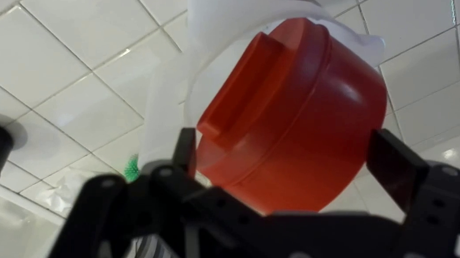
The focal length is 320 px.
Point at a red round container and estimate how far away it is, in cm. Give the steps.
Location: (294, 114)
Edges: (227, 78), (361, 166)
Size in pixels = √((361 - 227)² + (166 - 78)²) = 160 px
True size ≈ 8.4 cm
Depth = focal length · true size / size in pixels = 320 · 8.4 / 160 = 16.8 cm
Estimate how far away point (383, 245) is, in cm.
8.3
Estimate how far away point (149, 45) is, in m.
0.413
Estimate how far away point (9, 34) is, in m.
0.383
